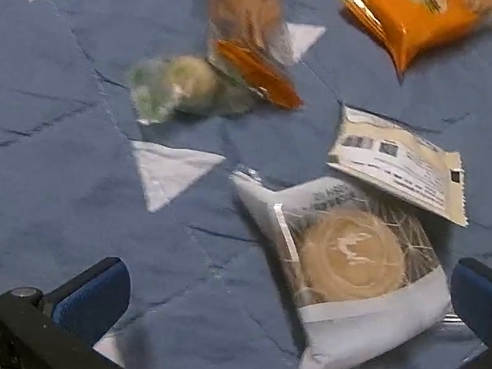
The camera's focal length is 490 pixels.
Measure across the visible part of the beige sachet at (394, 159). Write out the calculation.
Real size ≈ 7.0 cm
Endpoints: (337, 133), (464, 191)
Apparent size = √((464 - 337)² + (191 - 133)²) = 140 px
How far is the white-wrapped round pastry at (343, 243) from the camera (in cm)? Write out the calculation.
Real size ≈ 7.9 cm
Endpoints: (322, 177), (379, 354)
Apparent size = √((379 - 322)² + (354 - 177)²) = 186 px
Distance from the camera = focal length × real size / apparent size = 490 × 7.9 / 186 = 20.8 cm
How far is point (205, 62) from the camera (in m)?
0.234
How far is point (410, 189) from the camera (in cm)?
20.9
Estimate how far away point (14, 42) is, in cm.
23.1
